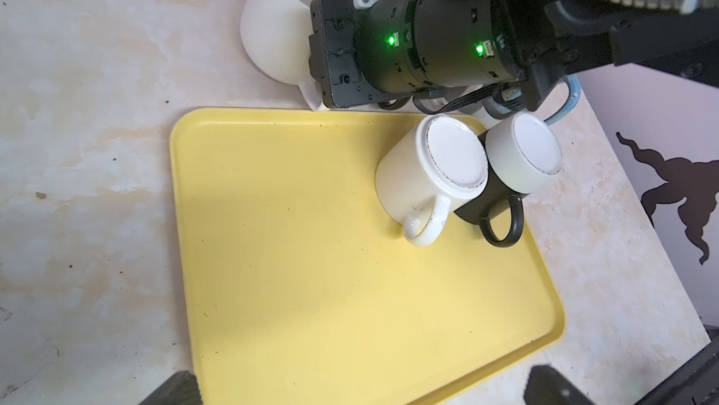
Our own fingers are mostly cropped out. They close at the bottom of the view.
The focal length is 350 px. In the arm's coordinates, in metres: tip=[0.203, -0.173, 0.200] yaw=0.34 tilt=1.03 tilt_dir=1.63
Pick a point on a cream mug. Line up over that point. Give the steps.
Cream mug: pixel (430, 175)
Where the gripper would land: (244, 398)
Error right in the image ≈ 0.118 m
Error up in the image ≈ 0.153 m
Image right, in the arm's axes = (cos(yaw), sin(yaw)) = (cos(0.34), sin(0.34)) = (0.943, 0.333)
Image up, in the arm's axes = (-sin(yaw), cos(yaw)) = (-0.333, 0.943)
Move = error right · image right + error up · image up = 0.118 · (0.943, 0.333) + 0.153 · (-0.333, 0.943) = (0.060, 0.184) m
Target = tip + move = (0.203, -0.173) + (0.060, 0.184) = (0.263, 0.011) m
Length of the move = √(0.060² + 0.184²) = 0.194 m
Lined up before the move (within 0.02 m)? 0.194 ≥ 0.02, so no
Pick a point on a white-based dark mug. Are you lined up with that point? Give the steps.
White-based dark mug: pixel (519, 165)
Where the gripper would land: (244, 398)
Error right in the image ≈ 0.210 m
Error up in the image ≈ 0.178 m
Image right, in the arm's axes = (cos(yaw), sin(yaw)) = (cos(0.34), sin(0.34)) = (0.943, 0.333)
Image up, in the arm's axes = (-sin(yaw), cos(yaw)) = (-0.333, 0.943)
Move = error right · image right + error up · image up = 0.210 · (0.943, 0.333) + 0.178 · (-0.333, 0.943) = (0.139, 0.238) m
Target = tip + move = (0.203, -0.173) + (0.139, 0.238) = (0.342, 0.065) m
Length of the move = √(0.139² + 0.238²) = 0.276 m
Lined up (within 0.02 m)? 0.276 ≥ 0.02, so no
